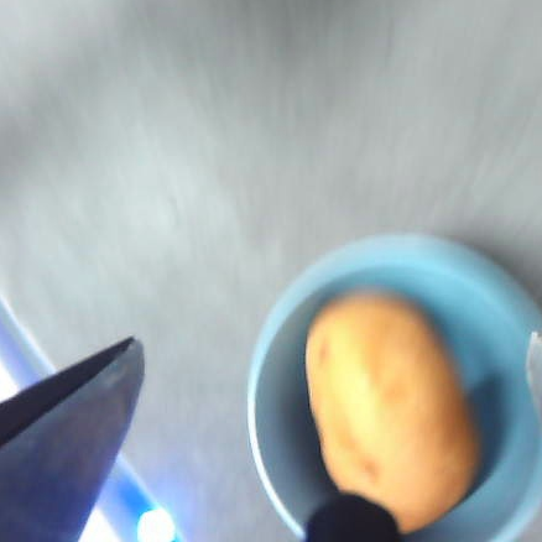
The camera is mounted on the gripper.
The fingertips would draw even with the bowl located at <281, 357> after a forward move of 0.089 m.
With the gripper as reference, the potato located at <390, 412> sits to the right.
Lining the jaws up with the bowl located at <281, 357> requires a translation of 0.027 m to the left and 0.059 m down.
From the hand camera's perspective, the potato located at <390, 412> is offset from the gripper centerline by 0.065 m down.
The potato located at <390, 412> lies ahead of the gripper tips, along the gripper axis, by 0.060 m.
